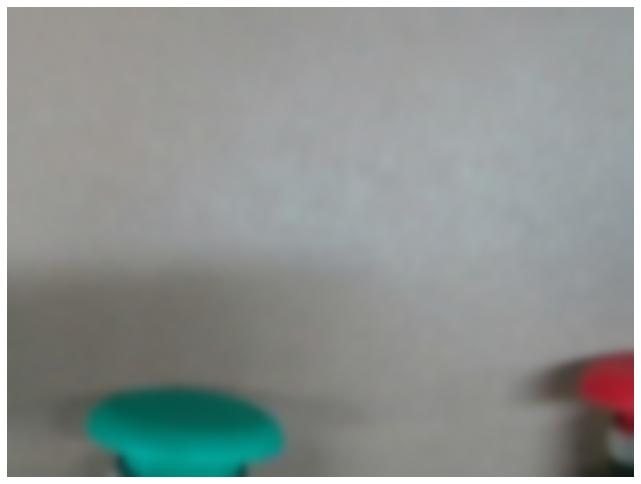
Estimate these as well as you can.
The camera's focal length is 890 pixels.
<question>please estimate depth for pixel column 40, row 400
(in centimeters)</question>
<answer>18.4</answer>
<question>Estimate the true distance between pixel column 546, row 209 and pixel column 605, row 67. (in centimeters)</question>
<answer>3.3</answer>
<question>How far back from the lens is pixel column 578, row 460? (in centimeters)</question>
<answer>19.2</answer>
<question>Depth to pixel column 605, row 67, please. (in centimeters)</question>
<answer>19.4</answer>
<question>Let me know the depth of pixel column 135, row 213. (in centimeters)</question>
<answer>18.6</answer>
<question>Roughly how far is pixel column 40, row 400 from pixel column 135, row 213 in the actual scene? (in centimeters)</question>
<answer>4.5</answer>
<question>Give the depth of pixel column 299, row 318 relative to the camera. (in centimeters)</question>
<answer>18.8</answer>
